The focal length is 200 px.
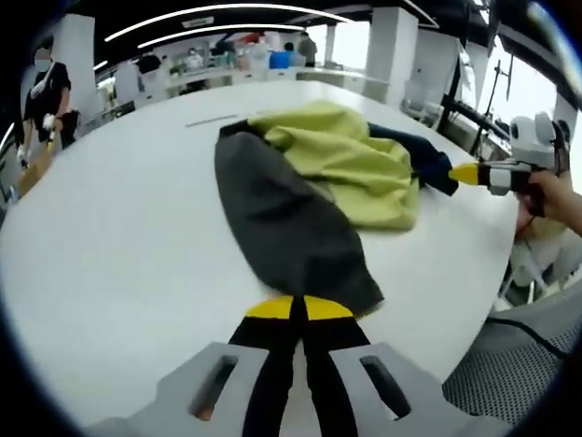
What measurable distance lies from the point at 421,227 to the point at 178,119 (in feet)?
1.908

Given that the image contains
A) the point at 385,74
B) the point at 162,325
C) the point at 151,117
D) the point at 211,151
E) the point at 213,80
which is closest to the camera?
the point at 162,325

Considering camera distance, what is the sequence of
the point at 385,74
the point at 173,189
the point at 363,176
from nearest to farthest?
the point at 363,176 < the point at 173,189 < the point at 385,74

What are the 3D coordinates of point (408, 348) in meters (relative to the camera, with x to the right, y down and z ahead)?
(0.085, 0.097, 0.104)

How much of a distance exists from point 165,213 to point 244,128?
0.194 m

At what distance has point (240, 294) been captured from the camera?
0.136 metres

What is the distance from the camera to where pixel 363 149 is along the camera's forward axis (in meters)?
0.199

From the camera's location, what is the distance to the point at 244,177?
0.203m

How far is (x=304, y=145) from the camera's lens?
23.7 cm

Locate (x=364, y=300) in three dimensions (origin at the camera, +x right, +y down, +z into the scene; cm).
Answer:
(5.1, 5.8, 12.4)

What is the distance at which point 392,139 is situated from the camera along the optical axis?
23.2 cm

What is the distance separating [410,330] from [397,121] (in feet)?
1.936

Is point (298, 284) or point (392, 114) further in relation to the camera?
point (392, 114)

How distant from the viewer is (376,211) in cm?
18.5

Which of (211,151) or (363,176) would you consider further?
(211,151)

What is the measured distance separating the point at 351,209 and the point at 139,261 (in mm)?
215

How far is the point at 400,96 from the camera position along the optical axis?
303.6 cm

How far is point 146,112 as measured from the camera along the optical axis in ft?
1.877

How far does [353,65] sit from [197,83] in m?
3.938

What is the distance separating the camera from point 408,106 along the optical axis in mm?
2379

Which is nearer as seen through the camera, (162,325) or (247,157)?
(162,325)

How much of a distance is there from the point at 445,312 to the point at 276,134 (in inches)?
11.75

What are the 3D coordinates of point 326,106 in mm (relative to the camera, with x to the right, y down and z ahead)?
(54, -171, 267)
